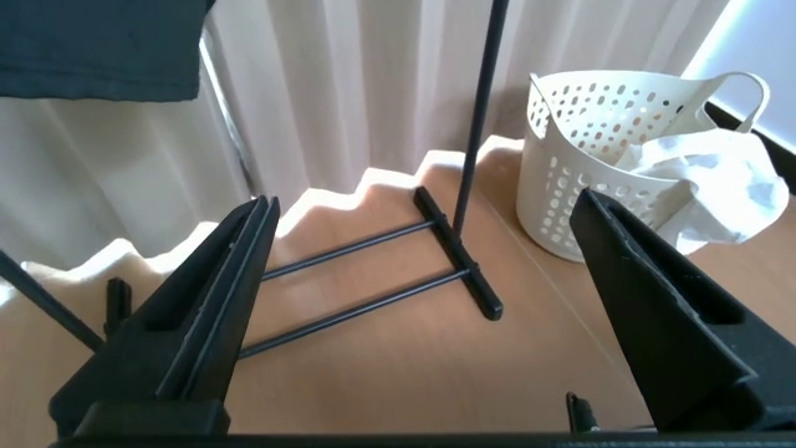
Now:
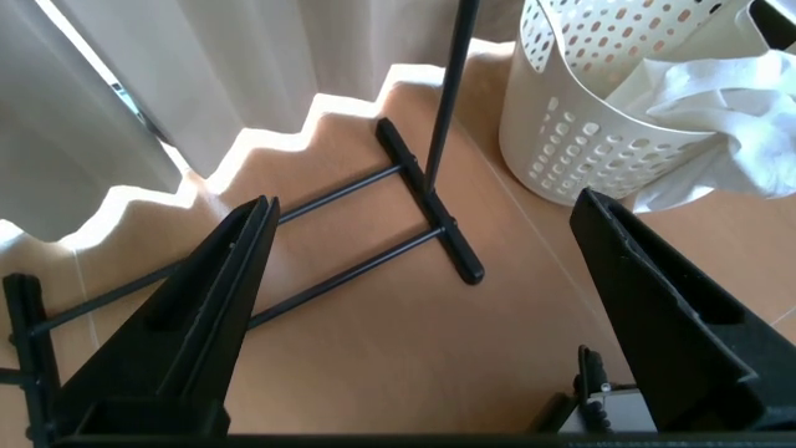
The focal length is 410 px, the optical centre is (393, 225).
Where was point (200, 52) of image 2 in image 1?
[292, 122]
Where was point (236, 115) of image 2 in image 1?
[306, 177]
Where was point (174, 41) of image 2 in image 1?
[278, 110]
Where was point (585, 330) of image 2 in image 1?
[596, 365]
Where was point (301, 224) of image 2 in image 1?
[347, 262]
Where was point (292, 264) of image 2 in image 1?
[337, 292]
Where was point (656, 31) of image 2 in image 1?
[638, 127]
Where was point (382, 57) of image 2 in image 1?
[422, 141]
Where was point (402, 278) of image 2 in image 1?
[430, 310]
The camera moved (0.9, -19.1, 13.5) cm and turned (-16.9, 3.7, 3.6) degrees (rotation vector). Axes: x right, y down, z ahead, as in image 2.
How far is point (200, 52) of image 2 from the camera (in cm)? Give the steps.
In image 1: (292, 122)
Lens distortion: small
Corrected for the turn = (292, 122) rotated by (16.9, -3.7, -3.6) degrees = (237, -16)
Disparity in y = -16 - 52 = -68 px
Pixels from centre = -16 - 225 = -241 px
Depth = (focal length · move down - pixels from centre · move ahead) / disparity = (410 · (-19.1) - (-241) · 13.5) / (-68) = (-7831 - (-3253.5)) / (-68) = -4577.5 / (-68) = 67.3 cm
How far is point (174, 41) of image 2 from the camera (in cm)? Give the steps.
In image 1: (278, 110)
Lens distortion: small
Corrected for the turn = (278, 110) rotated by (16.9, -3.7, -3.6) degrees = (218, -31)
Disparity in y = -31 - 41 = -72 px
Pixels from centre = -31 - 225 = -256 px
Depth = (focal length · move down - pixels from centre · move ahead) / disparity = (410 · (-19.1) - (-256) · 13.5) / (-72) = (-7831 - (-3456)) / (-72) = -4375 / (-72) = 60.8 cm
